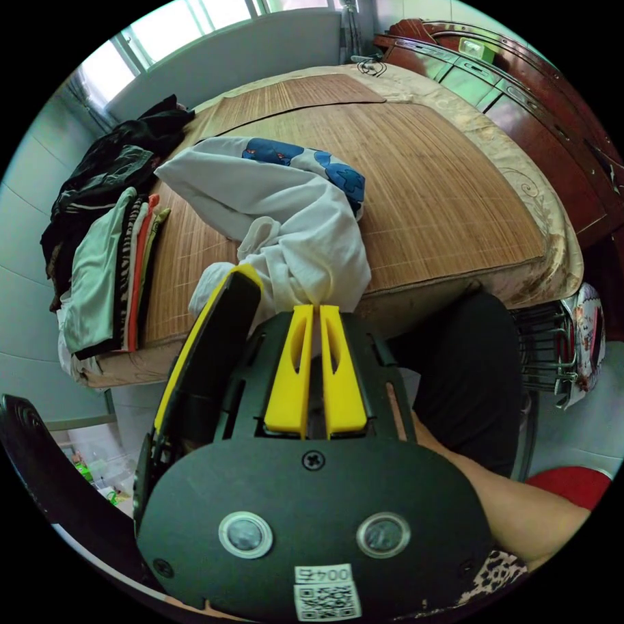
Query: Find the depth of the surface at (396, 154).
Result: ~36.4 cm
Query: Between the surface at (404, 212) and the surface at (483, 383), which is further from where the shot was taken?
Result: The surface at (404, 212)
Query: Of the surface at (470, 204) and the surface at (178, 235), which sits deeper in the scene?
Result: The surface at (178, 235)
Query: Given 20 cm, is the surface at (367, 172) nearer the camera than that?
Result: No
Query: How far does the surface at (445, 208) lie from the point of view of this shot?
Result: ~31.1 cm
